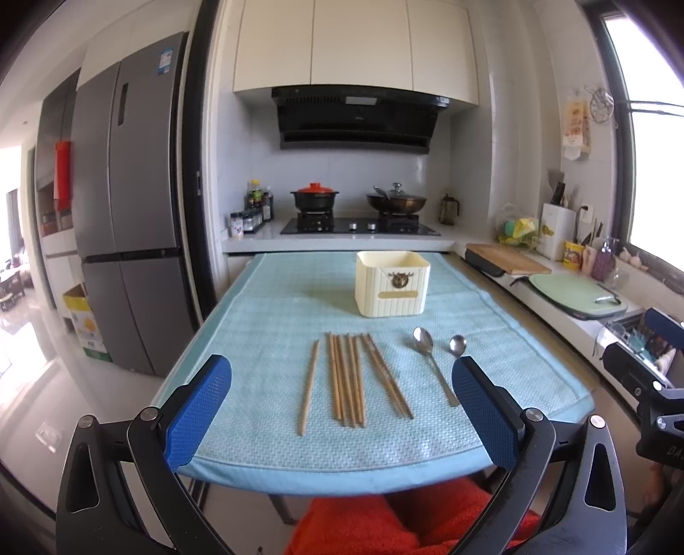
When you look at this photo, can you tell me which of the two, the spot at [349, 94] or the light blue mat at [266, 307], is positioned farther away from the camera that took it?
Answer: spot at [349, 94]
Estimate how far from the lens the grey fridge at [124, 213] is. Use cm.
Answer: 90.4
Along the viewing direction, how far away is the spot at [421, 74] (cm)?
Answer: 96.1
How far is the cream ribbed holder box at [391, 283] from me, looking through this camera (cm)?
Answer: 57.9
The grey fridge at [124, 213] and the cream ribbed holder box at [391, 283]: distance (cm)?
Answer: 121.4
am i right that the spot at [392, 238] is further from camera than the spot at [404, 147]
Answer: No
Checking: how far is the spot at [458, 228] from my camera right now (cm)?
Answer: 139.7
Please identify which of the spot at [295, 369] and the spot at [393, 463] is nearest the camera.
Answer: spot at [393, 463]
